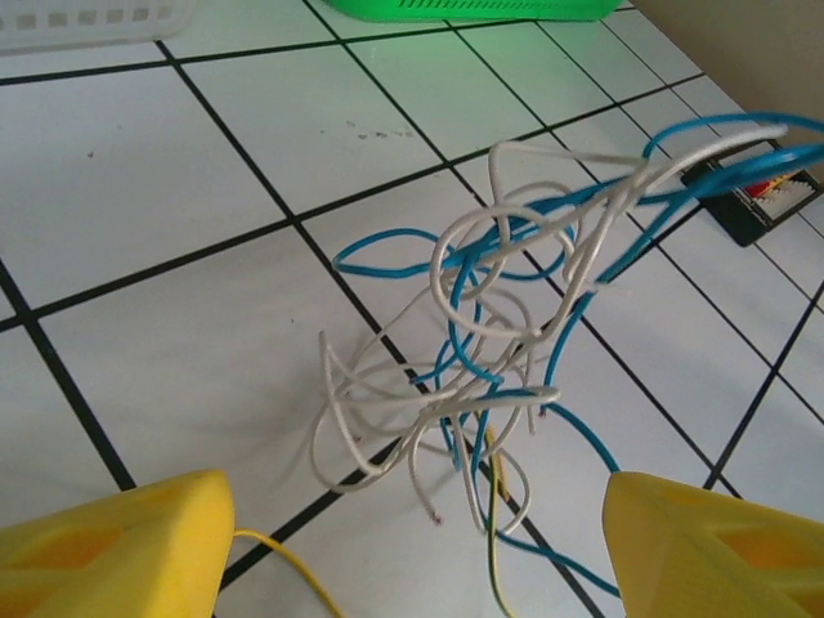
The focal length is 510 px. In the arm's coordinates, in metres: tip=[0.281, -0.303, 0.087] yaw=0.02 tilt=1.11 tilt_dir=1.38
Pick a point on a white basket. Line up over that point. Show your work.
White basket: at (30, 22)
Going straight down, the gripper lands at: (314, 559)
Gap right in the picture ≈ -0.135 m
Gap up in the picture ≈ 0.172 m
Picture right, in the arm's axes = (cos(yaw), sin(yaw)) = (cos(0.02), sin(0.02)) = (1.000, 0.020)
Picture up, in the arm's axes = (-sin(yaw), cos(yaw)) = (-0.020, 1.000)
Move = gap right * picture right + gap up * picture up = -0.135 * (1.000, 0.020) + 0.172 * (-0.020, 1.000) = (-0.138, 0.169) m
Target = tip + move = (0.281, -0.303) + (-0.138, 0.169) = (0.143, -0.134) m
Length of the move = sqrt((-0.138)^2 + 0.169^2) = 0.218 m
Lined up to begin with (within 0.02 m)? 0.218 >= 0.02, so no
